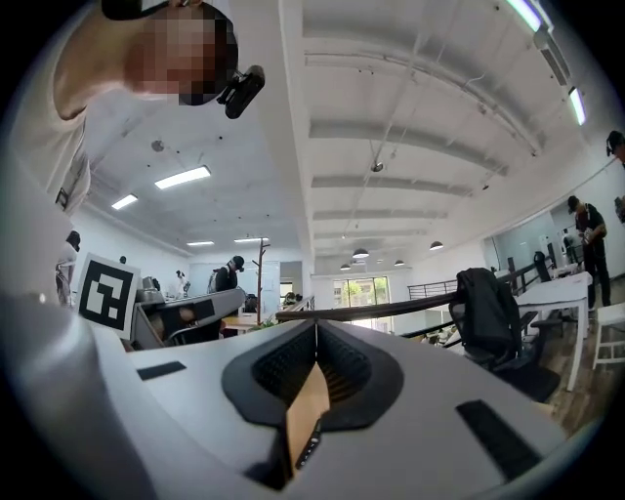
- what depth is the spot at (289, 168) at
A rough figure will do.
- It's 1.18 metres away.
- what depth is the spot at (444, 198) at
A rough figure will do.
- It's 3.93 metres away.
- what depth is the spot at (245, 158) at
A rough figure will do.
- It's 2.61 metres away.
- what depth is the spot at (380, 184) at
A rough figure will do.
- It's 3.52 metres away.
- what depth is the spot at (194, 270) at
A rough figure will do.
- It's 5.23 metres away.
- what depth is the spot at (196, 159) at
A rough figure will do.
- It's 2.34 metres away.
